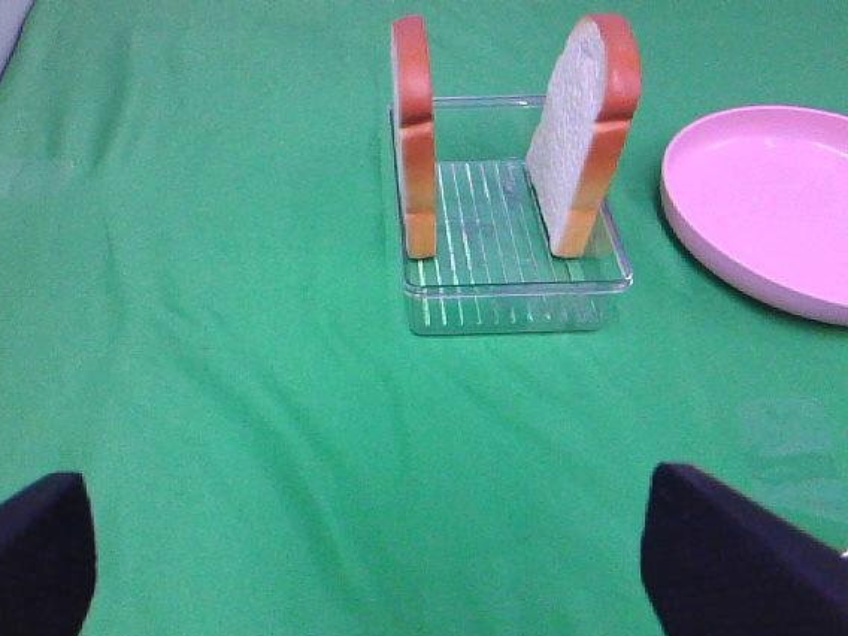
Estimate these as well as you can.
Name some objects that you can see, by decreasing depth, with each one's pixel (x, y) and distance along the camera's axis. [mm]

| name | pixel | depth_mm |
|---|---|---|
| pink plate | [759, 194] | 536 |
| bread slice | [577, 145] | 450 |
| bread slice | [412, 117] | 421 |

